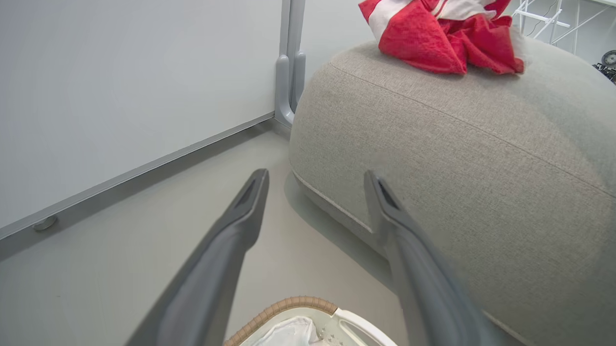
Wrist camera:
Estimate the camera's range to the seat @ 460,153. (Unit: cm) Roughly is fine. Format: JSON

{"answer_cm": 27}

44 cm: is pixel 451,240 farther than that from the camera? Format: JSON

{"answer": false}

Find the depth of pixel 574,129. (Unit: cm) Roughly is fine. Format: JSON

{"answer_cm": 25}

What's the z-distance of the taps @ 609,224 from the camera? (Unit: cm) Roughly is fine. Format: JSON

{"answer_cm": null}

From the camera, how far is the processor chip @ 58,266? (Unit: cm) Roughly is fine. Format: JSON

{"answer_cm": null}

